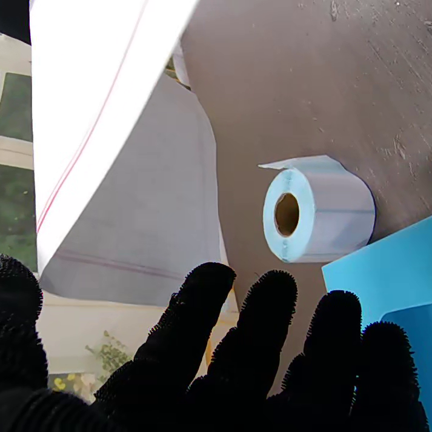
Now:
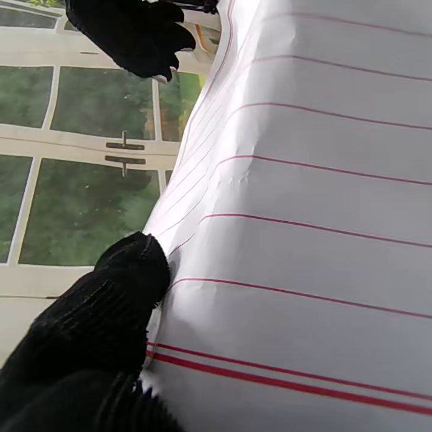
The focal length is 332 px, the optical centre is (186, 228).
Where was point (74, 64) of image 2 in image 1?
[21, 72]
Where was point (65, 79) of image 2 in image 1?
[11, 85]
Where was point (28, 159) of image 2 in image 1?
out of view
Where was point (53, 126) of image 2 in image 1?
out of view
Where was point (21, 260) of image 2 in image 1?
out of view
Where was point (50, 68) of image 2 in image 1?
out of view
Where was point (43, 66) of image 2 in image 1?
out of view
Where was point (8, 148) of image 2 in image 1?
out of view
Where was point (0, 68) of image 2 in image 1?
out of view
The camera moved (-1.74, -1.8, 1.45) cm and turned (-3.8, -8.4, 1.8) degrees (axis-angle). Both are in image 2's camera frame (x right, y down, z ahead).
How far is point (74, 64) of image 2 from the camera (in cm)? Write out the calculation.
Match in image 1: (21, 72)
Lens distortion: small
Corrected for the turn = (21, 72) rotated by (3.8, 8.4, -1.8) degrees = (69, 59)
Parallax in x = 69 - 74 = -5 px, too small to triangulate
Depth ≈ 70.4 cm
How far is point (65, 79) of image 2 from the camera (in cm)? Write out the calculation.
Match in image 1: (11, 85)
Lens distortion: small
Corrected for the turn = (11, 85) rotated by (3.8, 8.4, -1.8) degrees = (61, 73)
Parallax in y = 73 - 79 = -6 px, too small to triangulate
Depth ≈ 67.3 cm
